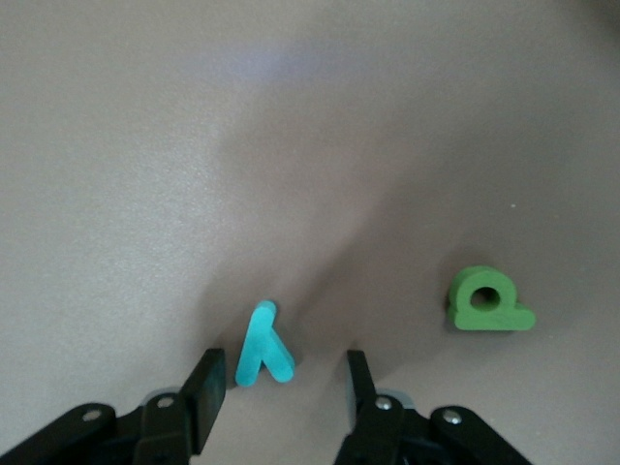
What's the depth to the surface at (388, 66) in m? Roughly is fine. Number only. 0.14
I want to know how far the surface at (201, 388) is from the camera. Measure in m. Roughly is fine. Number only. 0.13
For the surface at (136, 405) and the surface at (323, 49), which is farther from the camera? surface at (136, 405)
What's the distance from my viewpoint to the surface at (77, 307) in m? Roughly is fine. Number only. 0.15
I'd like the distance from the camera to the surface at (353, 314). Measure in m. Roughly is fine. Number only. 0.15
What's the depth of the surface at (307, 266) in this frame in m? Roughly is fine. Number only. 0.15
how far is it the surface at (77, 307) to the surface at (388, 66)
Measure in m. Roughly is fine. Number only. 0.16
